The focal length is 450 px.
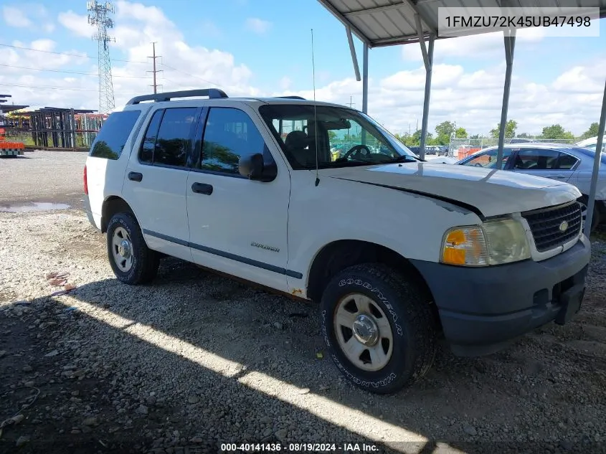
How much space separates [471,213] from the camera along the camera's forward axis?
2602 mm

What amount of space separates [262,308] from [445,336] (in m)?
2.22

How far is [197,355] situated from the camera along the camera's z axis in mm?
3578

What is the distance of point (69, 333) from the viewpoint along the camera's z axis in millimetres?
3941

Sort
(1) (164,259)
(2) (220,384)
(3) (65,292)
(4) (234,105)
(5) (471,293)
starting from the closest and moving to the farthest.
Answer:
(5) (471,293), (2) (220,384), (4) (234,105), (3) (65,292), (1) (164,259)

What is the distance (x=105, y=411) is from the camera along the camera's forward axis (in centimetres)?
285

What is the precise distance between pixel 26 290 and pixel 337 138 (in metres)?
3.72

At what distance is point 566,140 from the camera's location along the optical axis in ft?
56.7

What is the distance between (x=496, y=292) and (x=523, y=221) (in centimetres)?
53

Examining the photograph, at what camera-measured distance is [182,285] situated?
516 centimetres

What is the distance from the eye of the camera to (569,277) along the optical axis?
2957 mm

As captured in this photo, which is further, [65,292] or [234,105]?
[65,292]

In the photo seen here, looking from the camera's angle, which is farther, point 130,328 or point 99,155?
point 99,155

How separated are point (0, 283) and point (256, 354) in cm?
339

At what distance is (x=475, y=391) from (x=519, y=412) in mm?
303

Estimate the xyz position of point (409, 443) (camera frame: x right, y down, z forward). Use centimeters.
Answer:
(61, 124, 259)

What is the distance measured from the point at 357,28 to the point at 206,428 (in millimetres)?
6524

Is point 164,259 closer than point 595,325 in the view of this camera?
No

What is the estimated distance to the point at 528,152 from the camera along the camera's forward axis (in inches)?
327

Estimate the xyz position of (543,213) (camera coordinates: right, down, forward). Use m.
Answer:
(1.55, -0.09, 2.92)

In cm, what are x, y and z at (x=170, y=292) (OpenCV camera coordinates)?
(-144, 71, 493)

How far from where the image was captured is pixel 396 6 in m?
6.52

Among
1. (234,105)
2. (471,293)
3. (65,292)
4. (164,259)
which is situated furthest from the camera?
(164,259)
